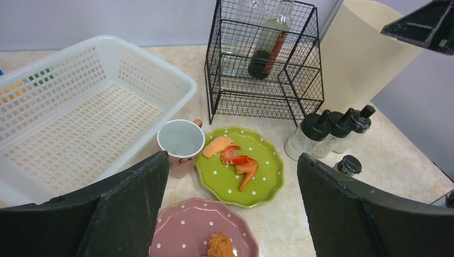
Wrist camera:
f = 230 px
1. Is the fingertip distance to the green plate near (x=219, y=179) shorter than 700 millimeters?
yep
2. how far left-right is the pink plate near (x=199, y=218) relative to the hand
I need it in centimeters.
left by 5.6 centimeters
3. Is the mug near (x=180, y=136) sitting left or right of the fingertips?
left
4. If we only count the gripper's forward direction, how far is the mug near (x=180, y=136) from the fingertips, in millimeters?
193 millimeters
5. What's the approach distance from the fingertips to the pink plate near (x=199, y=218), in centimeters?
6.3 centimeters
